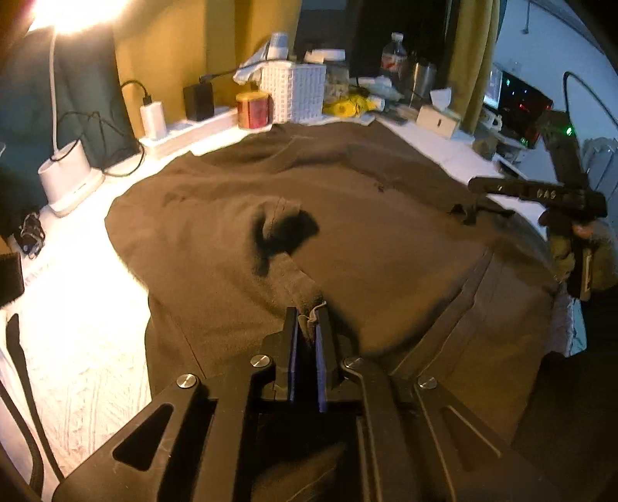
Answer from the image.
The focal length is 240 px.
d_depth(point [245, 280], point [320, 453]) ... 2.6 inches
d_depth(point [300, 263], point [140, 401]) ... 3.3 inches
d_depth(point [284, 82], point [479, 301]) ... 5.3 inches
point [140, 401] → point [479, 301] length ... 11.0 inches
